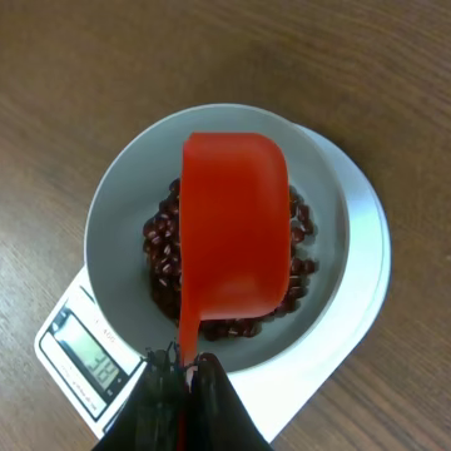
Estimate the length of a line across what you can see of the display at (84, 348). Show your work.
Actual size ≈ 5.1 cm
Edges: (62, 324), (113, 380)
Size in the image = √((113 − 62)² + (380 − 324)²) = 76 px
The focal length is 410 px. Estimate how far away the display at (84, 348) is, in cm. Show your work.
Distance from the camera = focal length × actual size ÷ size in the image = 410 × 5.1 ÷ 76 = 27.5 cm
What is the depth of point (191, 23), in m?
0.311
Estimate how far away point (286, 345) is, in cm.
16.4
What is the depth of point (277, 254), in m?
0.114
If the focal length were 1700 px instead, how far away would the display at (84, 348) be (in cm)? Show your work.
Distance from the camera = focal length × actual size ÷ size in the image = 1700 × 5.1 ÷ 76 = 114.1 cm
